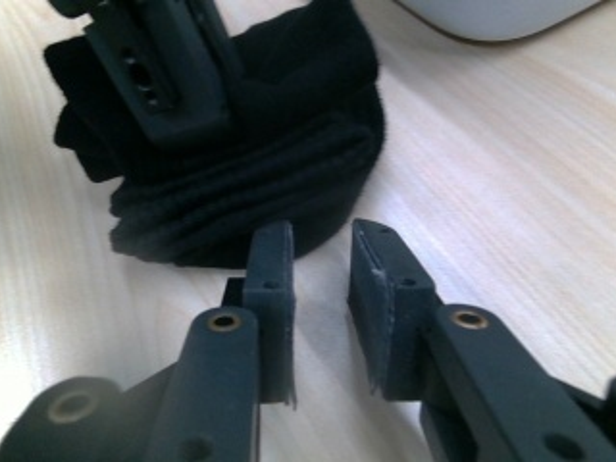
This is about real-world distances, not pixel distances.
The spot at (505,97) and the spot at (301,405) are 12.2 cm apart.
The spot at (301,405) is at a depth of 10.5 cm.
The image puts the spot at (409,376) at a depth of 7.3 cm.
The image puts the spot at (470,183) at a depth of 13.2 cm.
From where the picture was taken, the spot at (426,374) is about 7.0 cm away.
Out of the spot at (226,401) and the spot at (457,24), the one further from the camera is the spot at (457,24).
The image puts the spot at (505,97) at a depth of 14.8 cm.
